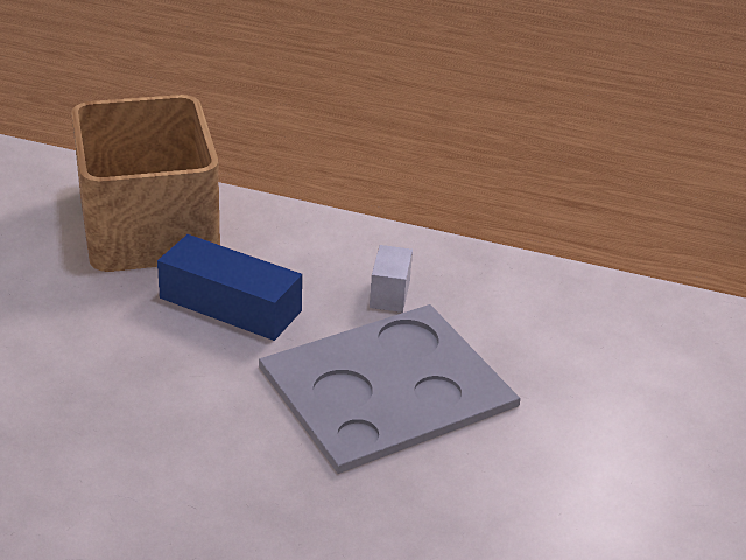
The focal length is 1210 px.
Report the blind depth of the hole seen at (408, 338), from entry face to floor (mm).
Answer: 5
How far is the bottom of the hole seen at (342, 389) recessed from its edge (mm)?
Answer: 4
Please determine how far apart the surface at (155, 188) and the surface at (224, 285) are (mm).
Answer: 103
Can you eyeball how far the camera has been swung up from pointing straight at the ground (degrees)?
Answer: 53
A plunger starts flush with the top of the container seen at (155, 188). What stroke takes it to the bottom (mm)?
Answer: 84
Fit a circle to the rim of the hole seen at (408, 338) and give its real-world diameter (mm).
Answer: 48
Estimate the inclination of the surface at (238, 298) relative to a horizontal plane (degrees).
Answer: 90
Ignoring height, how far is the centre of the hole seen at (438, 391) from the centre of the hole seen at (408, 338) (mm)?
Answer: 64
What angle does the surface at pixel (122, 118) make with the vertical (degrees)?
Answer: 0
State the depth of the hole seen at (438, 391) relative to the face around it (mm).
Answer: 4
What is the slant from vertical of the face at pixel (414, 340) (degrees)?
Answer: 90
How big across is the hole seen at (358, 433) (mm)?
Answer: 30
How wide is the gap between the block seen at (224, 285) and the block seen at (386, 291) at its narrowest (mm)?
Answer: 56
